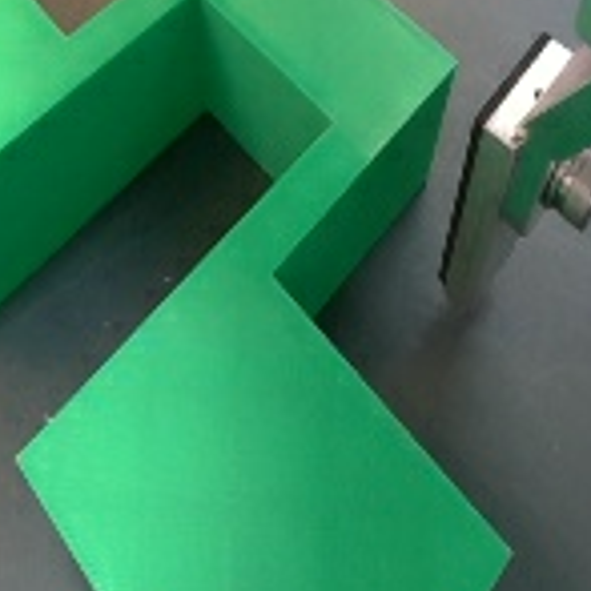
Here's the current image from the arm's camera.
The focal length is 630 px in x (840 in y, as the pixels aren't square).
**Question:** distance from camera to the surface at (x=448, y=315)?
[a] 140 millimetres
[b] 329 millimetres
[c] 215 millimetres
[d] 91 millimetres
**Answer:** a

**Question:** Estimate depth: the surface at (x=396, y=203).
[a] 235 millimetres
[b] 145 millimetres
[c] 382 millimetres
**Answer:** b

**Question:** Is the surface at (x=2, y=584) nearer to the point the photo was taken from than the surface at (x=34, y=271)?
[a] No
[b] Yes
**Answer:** b

